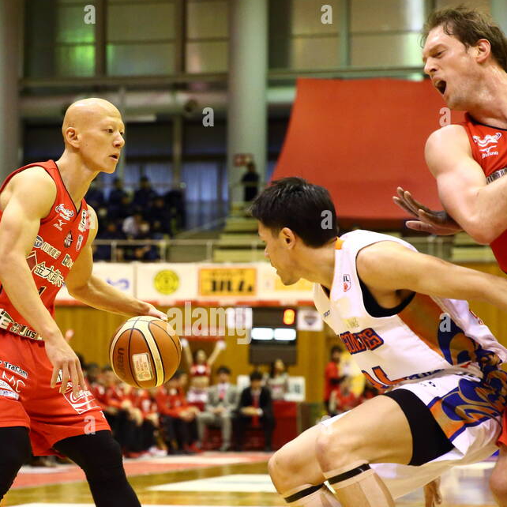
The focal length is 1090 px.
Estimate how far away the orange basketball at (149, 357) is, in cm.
433.2
